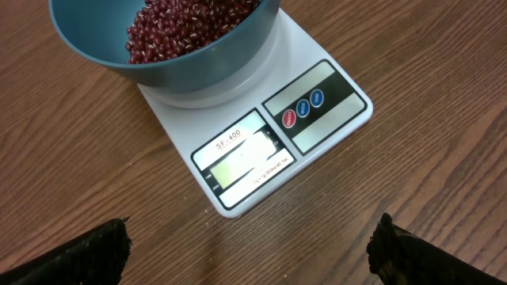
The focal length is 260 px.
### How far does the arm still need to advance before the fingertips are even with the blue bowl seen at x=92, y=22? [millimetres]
About 148 mm.

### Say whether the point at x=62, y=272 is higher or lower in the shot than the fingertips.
In the shot, the point at x=62, y=272 appears lower than the fingertips.

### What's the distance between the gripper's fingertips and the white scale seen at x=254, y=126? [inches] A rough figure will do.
About 5 in straight-line.

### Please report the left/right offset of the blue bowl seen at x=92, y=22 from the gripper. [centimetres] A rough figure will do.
From here, 13 cm to the left.

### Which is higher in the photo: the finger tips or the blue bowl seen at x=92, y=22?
The blue bowl seen at x=92, y=22 is higher in the photo.

